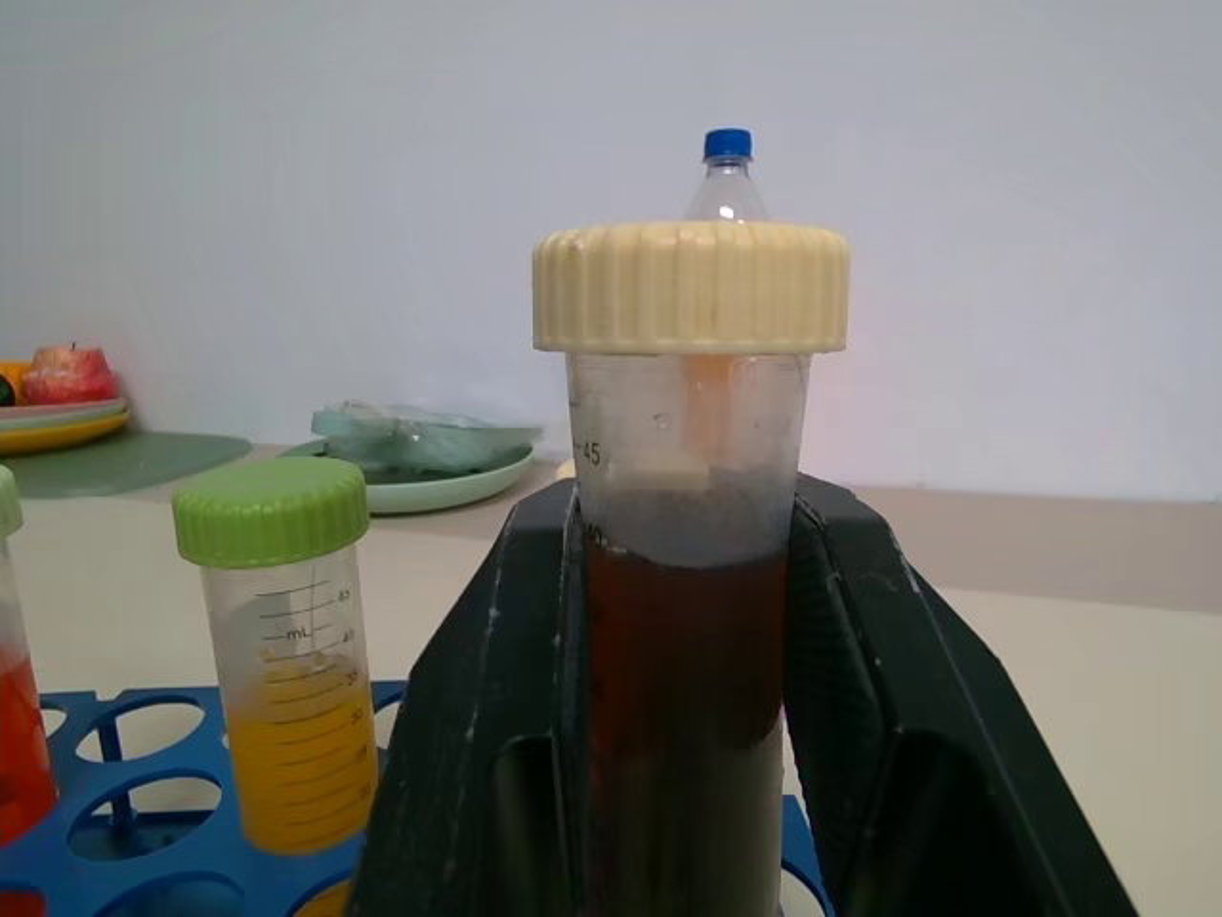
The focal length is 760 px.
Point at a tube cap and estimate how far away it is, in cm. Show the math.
Pixel: (281, 511)
Opposite edges: (177, 525), (366, 500)
Size in pixels = sqrt((366 - 177)^2 + (525 - 500)^2) = 191 px
Actual size: about 3.1 cm
Depth = focal length * actual size / size in pixels = 760 * 3.1 / 191 = 12.3 cm
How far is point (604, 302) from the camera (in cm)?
7.0
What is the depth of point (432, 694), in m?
0.061
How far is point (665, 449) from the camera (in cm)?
7.4
